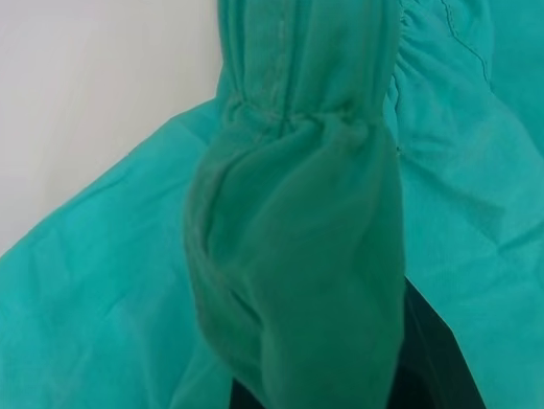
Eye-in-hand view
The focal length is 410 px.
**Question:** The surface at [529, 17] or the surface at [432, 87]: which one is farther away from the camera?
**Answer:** surface at [529, 17]

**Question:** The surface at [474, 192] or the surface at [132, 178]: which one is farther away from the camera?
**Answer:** surface at [132, 178]

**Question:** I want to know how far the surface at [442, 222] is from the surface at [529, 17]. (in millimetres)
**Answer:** 87

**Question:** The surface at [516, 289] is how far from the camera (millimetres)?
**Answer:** 101

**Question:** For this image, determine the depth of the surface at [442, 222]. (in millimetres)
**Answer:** 102

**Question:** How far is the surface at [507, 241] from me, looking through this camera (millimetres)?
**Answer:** 102

